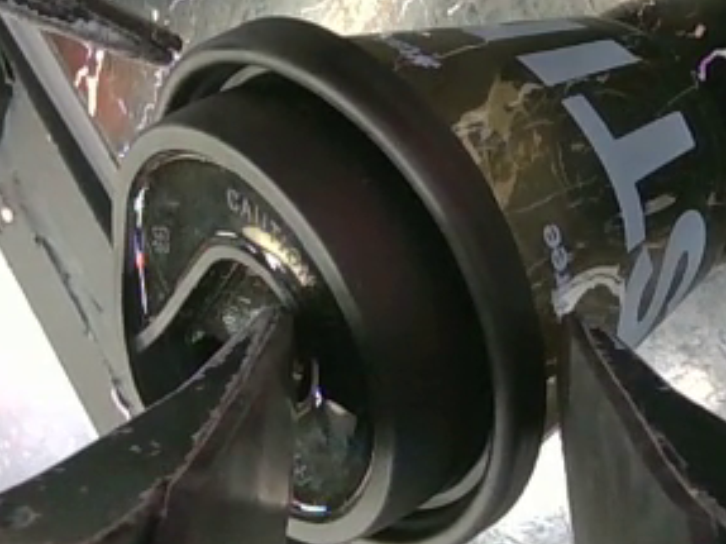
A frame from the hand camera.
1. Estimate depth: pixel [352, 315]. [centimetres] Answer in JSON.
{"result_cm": 12.9}
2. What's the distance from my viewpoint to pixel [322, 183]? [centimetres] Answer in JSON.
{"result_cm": 13.3}
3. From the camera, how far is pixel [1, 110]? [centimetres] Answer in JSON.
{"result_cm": 49.1}
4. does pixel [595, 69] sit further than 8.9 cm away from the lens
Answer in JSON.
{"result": true}
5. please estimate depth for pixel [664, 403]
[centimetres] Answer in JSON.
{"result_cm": 10.3}
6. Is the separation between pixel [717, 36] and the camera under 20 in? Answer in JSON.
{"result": true}
